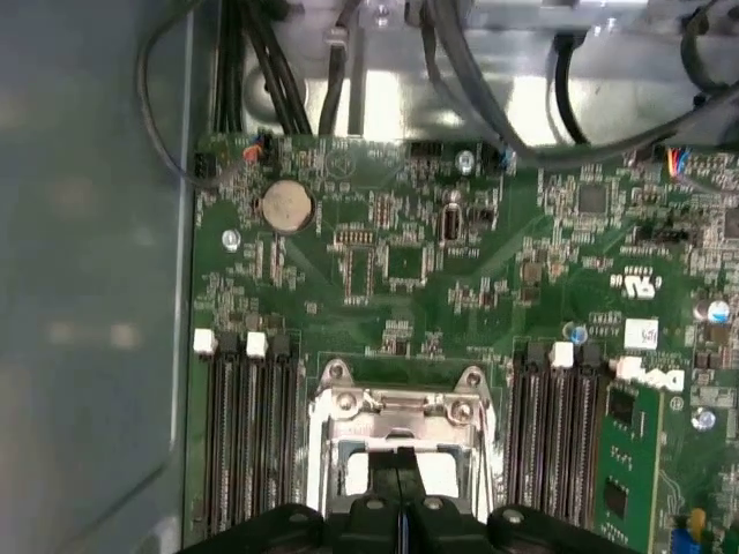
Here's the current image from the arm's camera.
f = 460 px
(1) Of the surface at (211, 207) and the expansion card at (629, 462), which sits deeper in the scene?
Solution: the surface at (211, 207)
(2) Quick one: depth of the cover at (398, 405)? Measure in cm.
Solution: approximately 18.2 cm
(3) Quick one: the surface at (61, 488) nearer the lens than the surface at (464, 216)? (Y/N)
Solution: Y
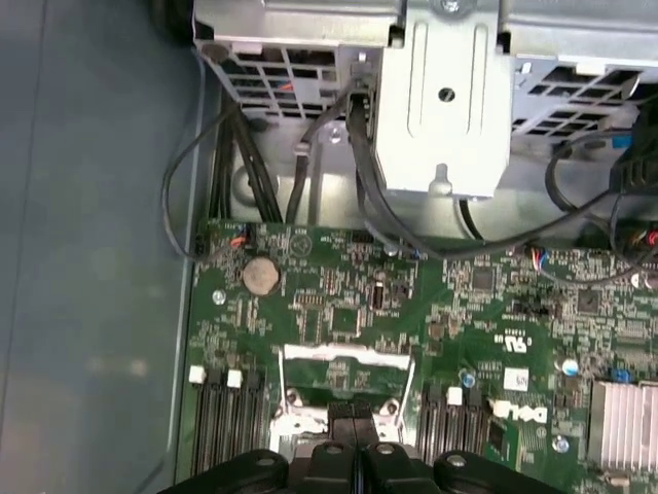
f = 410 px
(4) Of the green motherboard at (339, 298) and the silver sheet-metal drive cage at (442, 93), which sits deeper in the scene?
Solution: the green motherboard
(5) Quick one: depth of the surface at (232, 380)? Measure in cm.
Solution: approximately 21.2 cm
(6) Quick one: the surface at (205, 332) nearer the lens than the surface at (605, 102)? (Y/N)
Solution: N
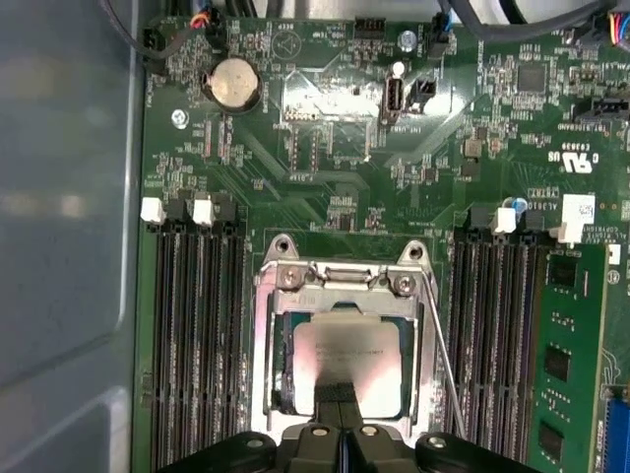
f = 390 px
(7) Quick one: depth of the lever at (446, 367)? Measure in cm.
Solution: approximately 16.1 cm
